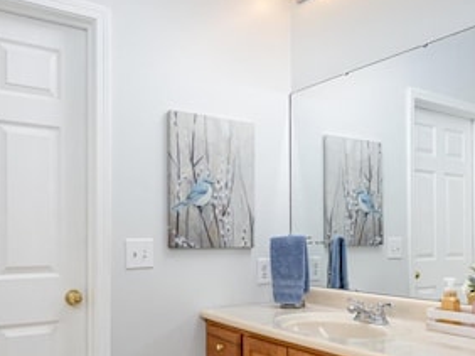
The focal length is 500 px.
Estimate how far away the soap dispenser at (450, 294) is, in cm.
170.3
